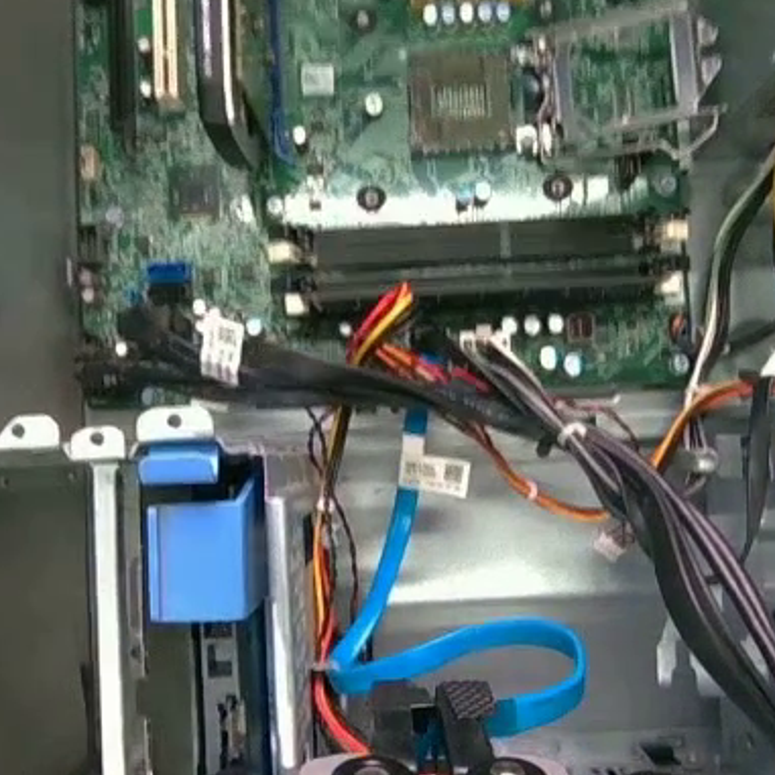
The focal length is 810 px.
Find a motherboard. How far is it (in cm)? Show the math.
Position in the image: (334, 106)
Edges: (80, 141), (690, 152)
Size in pixels = sqrt((690 - 80)^2 + (152 - 141)^2) = 610 px
True size ≈ 24.4 cm
Depth = focal length * true size / size in pixels = 810 * 24.4 / 610 = 32.4 cm
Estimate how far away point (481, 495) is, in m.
0.334
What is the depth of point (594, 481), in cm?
25.4
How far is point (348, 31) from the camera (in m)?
0.330
